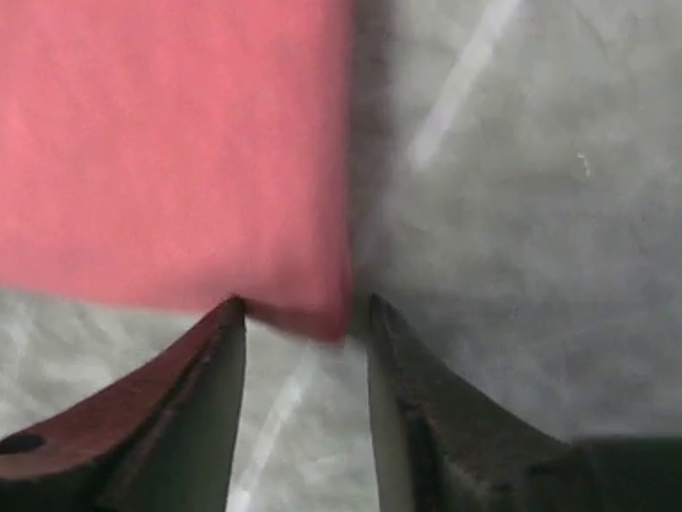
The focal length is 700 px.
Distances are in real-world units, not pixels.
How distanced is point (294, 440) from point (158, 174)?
0.245 ft

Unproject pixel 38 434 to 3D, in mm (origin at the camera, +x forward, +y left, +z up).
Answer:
(79, 34, -20)

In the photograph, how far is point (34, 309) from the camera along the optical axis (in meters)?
0.192

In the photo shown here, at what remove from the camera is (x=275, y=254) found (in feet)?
0.474

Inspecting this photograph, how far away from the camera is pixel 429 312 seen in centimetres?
14.7

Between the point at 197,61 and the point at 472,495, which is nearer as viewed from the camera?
the point at 472,495

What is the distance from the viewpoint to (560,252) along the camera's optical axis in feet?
0.433

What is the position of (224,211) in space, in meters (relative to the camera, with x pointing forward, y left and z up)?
(0.144, 0.024, 0.009)

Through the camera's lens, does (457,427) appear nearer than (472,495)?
No

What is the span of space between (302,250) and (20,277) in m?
0.078

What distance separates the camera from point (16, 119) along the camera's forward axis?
0.495 ft

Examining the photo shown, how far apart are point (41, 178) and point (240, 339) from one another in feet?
0.199

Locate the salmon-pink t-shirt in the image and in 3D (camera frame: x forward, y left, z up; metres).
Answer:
(52, 43), at (0.140, 0.059, 0.044)

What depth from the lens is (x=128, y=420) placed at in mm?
83

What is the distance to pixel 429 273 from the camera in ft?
0.471

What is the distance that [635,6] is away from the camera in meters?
0.112

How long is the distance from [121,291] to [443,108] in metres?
0.087

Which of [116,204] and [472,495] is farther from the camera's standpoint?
[116,204]
